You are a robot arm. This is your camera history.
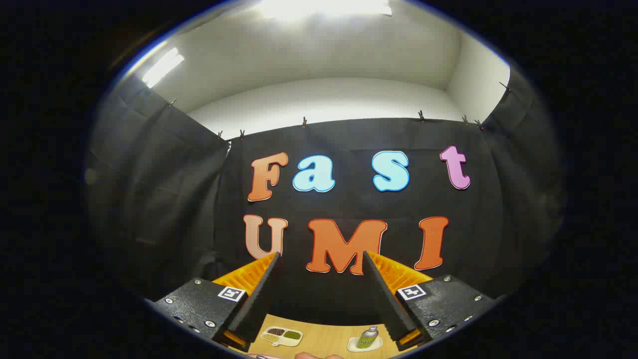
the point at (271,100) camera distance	190.3 centimetres.
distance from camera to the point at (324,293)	61.8 centimetres.
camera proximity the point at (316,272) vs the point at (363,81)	The point at (316,272).
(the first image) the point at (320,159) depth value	86.2 centimetres.
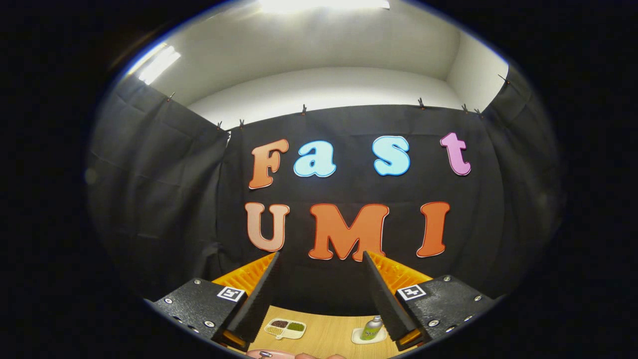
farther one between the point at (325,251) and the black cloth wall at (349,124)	The black cloth wall at (349,124).
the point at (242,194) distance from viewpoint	91.5 centimetres.
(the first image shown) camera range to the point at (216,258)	78.0 centimetres.
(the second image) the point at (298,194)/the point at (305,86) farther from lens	The point at (305,86).
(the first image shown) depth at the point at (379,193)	71.1 centimetres.
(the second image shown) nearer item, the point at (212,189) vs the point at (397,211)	The point at (397,211).
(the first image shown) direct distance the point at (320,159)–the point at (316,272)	65.8 centimetres.
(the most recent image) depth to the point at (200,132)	91.3 centimetres.
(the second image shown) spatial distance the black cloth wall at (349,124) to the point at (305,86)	140.2 centimetres.
